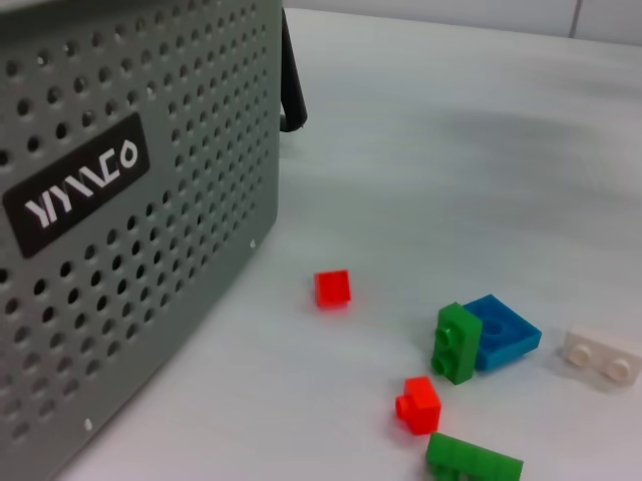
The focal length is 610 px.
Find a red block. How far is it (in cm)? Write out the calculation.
Pixel: (417, 408)
Edge pixels: (418, 378), (418, 434)
Span in the image = 434 - 378 = 56 px
Physical span ≈ 2.1 cm
Depth = focal length * physical span / span in the image = 610 * 2.1 / 56 = 22.9 cm
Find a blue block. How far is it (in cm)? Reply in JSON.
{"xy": [509, 336], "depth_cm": 26.8}
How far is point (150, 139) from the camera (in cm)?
20.8
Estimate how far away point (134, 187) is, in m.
0.21
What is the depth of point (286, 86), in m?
0.41
